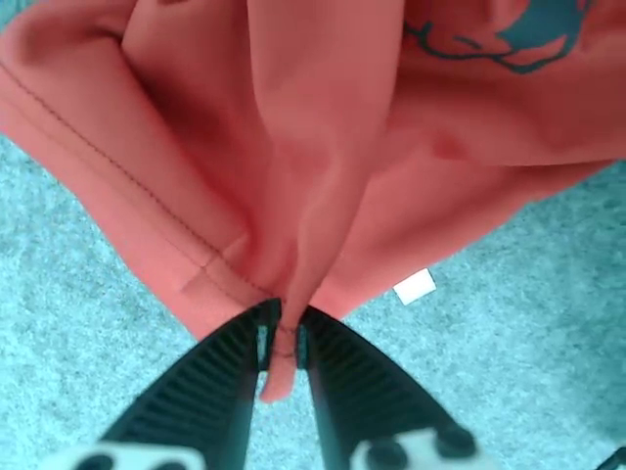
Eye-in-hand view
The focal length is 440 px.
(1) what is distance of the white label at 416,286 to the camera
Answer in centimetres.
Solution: 17 centimetres.
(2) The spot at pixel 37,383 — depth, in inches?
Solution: 8 inches.
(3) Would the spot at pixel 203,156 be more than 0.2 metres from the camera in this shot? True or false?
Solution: False.
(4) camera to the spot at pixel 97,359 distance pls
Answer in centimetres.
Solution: 19 centimetres.
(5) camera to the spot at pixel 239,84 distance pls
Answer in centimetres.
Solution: 14 centimetres.
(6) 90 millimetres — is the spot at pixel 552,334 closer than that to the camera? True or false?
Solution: False.
